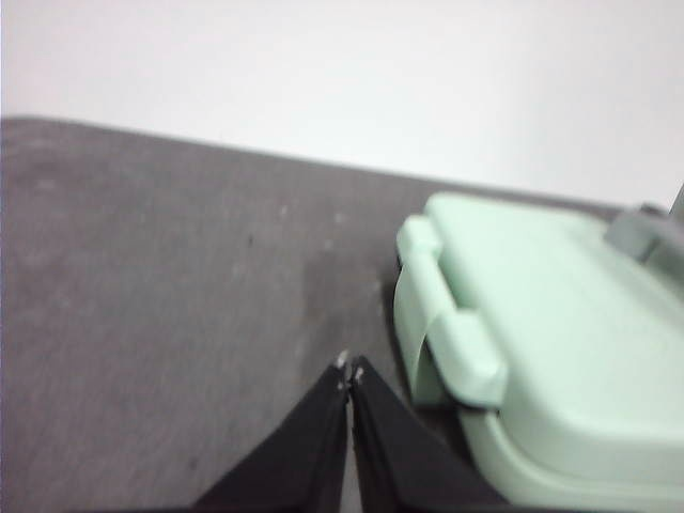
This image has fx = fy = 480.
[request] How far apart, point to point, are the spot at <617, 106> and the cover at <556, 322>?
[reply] The vector from the spot at <617, 106> to the cover at <556, 322> has a length of 59 cm.
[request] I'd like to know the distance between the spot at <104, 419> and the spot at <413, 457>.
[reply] The straight-line distance between the spot at <104, 419> and the spot at <413, 457> is 24 cm.
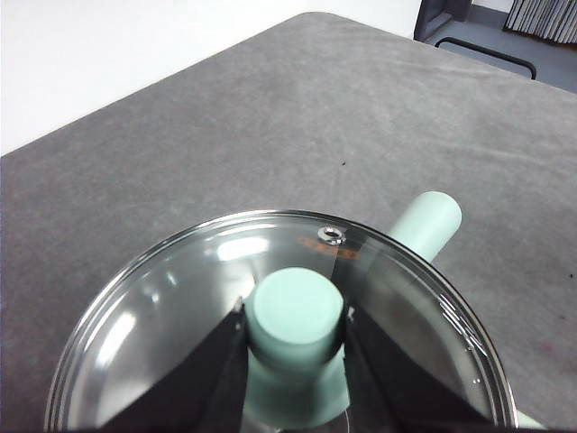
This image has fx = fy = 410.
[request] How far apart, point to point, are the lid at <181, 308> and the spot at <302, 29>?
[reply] The vector from the lid at <181, 308> to the spot at <302, 29> has a length of 64 cm.
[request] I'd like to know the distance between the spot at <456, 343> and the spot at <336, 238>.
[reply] The straight-line distance between the spot at <456, 343> and the spot at <336, 238> is 7 cm.
